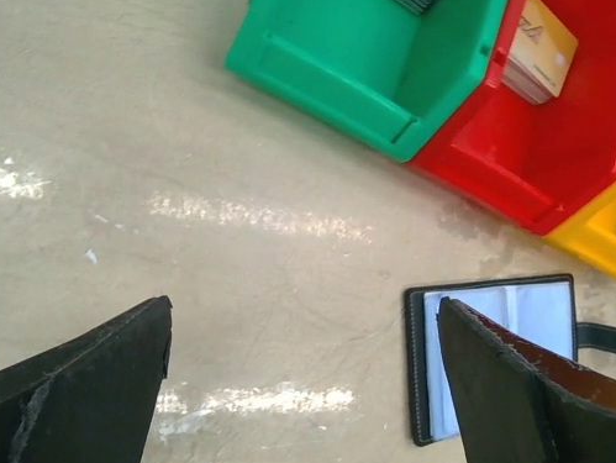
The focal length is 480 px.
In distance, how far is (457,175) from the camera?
29.3cm

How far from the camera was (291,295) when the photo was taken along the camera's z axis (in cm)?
28.7

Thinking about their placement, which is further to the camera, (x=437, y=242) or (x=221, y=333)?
(x=437, y=242)

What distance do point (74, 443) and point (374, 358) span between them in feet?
0.771

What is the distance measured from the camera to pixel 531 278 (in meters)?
0.355

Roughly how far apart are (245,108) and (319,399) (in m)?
0.179

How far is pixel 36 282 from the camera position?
23.8 cm

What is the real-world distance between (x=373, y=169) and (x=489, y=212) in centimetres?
10.1

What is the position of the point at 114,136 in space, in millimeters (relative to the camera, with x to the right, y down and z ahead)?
(-100, -49, 253)

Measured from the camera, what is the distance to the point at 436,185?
0.329 m

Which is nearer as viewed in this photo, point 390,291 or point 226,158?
point 226,158

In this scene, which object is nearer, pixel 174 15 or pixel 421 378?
pixel 174 15

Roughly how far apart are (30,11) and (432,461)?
1.161 ft

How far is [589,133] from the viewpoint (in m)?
0.305

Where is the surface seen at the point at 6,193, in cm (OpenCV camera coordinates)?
(-14.4, -1.8, 23.4)

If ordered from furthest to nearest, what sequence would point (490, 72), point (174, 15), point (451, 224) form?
point (451, 224) > point (174, 15) > point (490, 72)

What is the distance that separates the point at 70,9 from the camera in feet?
0.808

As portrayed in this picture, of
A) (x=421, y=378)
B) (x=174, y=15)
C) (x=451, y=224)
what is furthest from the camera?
(x=451, y=224)

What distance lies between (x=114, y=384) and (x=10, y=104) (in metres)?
0.187

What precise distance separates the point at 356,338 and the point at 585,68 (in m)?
0.250

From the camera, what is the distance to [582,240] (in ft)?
1.077

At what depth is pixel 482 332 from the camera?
4.37 inches

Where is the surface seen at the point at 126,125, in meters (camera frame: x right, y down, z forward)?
(-0.095, -0.056, 0.255)
